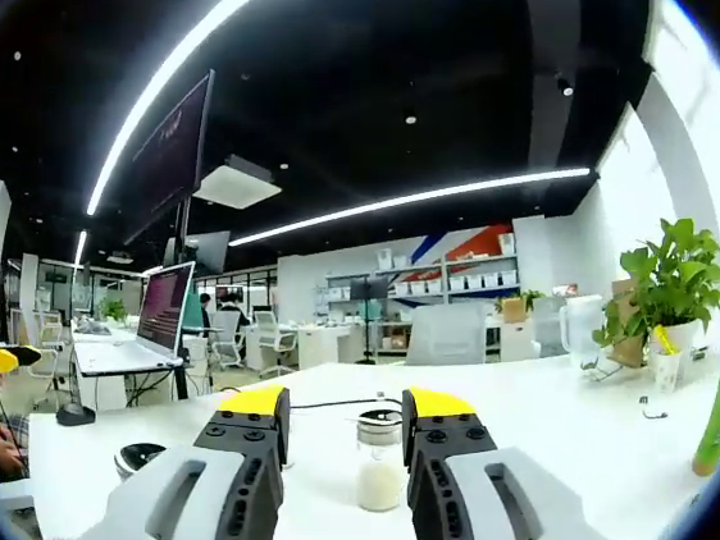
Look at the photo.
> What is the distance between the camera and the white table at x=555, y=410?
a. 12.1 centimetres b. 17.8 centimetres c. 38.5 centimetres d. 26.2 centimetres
c.
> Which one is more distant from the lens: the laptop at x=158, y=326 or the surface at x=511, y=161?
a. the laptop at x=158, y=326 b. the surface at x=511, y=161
b.
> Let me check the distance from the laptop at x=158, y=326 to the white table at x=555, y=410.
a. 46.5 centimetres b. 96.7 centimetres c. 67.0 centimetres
b.
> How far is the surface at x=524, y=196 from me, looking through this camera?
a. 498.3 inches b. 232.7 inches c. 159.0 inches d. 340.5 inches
c.
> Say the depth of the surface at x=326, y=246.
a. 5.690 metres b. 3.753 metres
a.
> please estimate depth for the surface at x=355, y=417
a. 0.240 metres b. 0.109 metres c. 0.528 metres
c.
